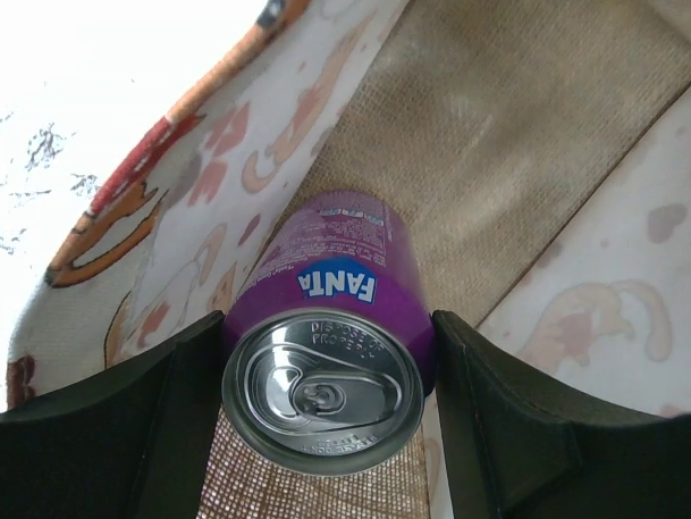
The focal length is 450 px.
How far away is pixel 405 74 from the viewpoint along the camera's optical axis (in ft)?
0.625

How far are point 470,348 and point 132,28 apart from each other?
19.5 centimetres

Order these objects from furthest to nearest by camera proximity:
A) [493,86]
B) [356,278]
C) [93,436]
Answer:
[493,86]
[356,278]
[93,436]

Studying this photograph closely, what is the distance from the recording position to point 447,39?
0.602 ft

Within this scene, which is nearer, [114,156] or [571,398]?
[571,398]

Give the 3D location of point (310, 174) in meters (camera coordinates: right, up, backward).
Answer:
(-0.017, 0.040, -0.211)

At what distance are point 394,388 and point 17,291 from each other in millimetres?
246

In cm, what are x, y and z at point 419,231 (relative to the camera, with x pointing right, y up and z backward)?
(3.6, 1.4, -21.7)

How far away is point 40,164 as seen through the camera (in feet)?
0.734

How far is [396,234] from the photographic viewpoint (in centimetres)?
16.8

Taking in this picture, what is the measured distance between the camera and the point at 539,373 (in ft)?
0.296

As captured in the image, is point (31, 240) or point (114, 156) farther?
point (31, 240)

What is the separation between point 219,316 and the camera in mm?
137

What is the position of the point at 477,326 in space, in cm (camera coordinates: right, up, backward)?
(7.0, -3.5, -23.4)

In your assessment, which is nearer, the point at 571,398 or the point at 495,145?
the point at 571,398

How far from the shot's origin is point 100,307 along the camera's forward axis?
0.096 metres

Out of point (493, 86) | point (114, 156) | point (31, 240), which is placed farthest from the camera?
point (31, 240)

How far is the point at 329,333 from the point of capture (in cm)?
11.2

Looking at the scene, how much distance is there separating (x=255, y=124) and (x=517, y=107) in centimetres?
12.7

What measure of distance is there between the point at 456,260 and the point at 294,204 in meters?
0.084

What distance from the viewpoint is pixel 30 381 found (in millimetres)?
85

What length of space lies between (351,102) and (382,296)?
11.3 cm

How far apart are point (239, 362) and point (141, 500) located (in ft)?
0.132
